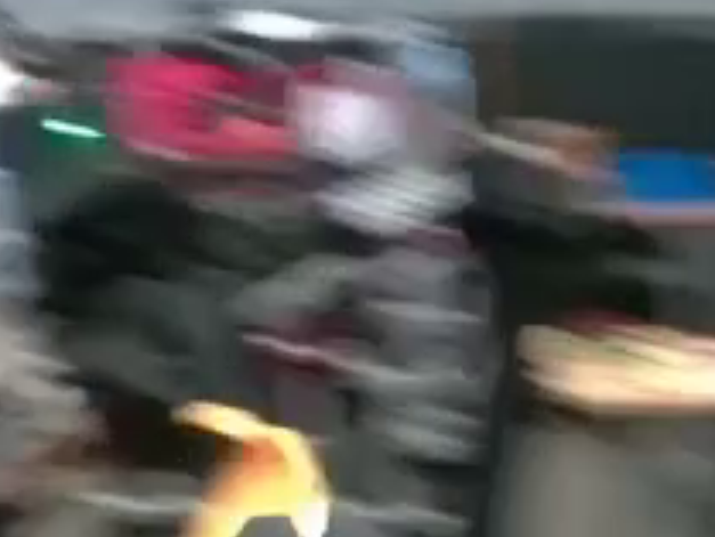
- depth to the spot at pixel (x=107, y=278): 15.9 in
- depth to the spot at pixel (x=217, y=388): 14.3 in
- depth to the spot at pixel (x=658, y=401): 84.4 in
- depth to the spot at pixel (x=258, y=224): 17.7 in
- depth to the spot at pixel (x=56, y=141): 16.2 in
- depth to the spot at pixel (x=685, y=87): 154.5 in
